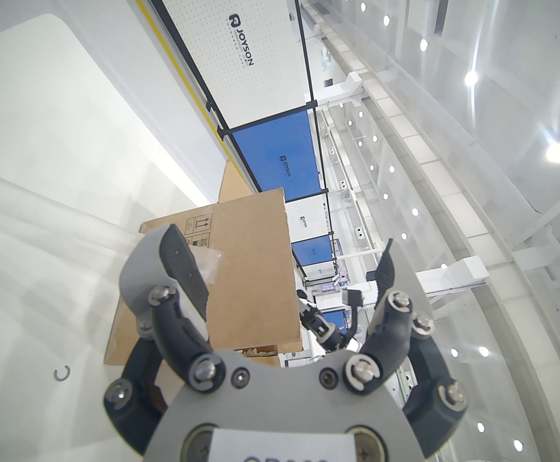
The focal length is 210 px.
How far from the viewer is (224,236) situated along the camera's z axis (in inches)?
12.61

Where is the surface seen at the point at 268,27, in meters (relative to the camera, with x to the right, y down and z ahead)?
(-0.155, -1.723, 1.675)

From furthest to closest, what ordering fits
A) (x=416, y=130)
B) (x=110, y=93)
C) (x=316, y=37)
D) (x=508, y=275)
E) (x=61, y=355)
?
(x=316, y=37) > (x=416, y=130) > (x=508, y=275) > (x=110, y=93) > (x=61, y=355)

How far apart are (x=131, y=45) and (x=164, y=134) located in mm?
574

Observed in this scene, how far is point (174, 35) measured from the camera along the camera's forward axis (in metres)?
1.653

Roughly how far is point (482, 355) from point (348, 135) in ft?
24.474

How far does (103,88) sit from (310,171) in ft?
9.142

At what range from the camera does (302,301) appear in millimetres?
529

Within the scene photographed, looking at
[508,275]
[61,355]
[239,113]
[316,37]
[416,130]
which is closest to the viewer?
[61,355]

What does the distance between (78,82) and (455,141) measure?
20.454 ft

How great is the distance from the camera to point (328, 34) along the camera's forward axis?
7275mm

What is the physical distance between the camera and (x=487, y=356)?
4.080 meters

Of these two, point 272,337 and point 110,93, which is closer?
point 272,337

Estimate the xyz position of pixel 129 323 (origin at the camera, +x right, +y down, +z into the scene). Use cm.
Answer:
(-22.5, 13.3, 28.8)

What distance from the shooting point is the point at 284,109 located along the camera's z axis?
7.418ft

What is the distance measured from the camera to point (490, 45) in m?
3.169

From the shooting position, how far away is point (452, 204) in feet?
15.158

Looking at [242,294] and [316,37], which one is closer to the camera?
[242,294]

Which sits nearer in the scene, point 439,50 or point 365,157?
point 439,50

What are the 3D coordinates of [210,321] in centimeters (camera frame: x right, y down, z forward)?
(-9.7, 11.6, 26.4)

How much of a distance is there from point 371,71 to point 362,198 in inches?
160.89

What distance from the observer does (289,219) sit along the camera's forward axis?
388.2 centimetres

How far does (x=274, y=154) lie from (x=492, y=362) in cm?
595.3
